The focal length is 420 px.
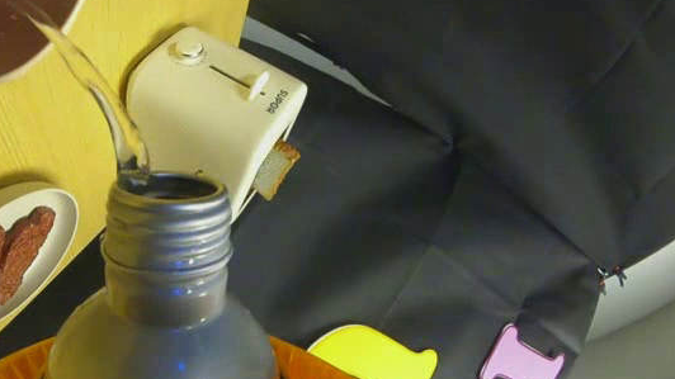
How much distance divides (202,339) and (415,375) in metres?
0.798

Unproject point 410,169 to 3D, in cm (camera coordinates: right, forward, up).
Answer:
(17.4, 96.5, 5.1)

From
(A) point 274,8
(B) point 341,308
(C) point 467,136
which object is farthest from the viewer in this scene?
(C) point 467,136

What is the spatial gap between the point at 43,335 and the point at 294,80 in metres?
0.561

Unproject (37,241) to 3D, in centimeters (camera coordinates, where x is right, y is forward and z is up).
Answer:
(-29.6, 33.6, -6.5)

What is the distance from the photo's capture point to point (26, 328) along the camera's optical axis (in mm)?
474

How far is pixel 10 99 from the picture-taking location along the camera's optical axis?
224mm

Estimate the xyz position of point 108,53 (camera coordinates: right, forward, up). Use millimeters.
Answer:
(-199, 318, 146)

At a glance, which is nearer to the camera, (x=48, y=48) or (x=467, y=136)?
(x=48, y=48)

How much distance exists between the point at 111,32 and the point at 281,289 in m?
0.552

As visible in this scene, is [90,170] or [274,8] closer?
[90,170]

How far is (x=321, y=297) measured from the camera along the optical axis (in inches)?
28.94

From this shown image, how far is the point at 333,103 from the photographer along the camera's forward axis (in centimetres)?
95.4

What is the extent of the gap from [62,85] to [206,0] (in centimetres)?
25.0

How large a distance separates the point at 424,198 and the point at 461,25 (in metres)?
0.432

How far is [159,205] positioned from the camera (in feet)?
0.255

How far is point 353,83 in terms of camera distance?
1019 mm

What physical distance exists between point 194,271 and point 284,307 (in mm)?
649

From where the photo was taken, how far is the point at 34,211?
1.039ft

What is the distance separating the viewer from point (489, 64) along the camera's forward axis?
2.752 feet

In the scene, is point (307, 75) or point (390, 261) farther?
point (307, 75)

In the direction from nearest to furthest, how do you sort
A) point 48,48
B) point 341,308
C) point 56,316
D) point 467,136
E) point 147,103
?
point 48,48, point 147,103, point 56,316, point 341,308, point 467,136

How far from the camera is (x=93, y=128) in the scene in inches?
14.56
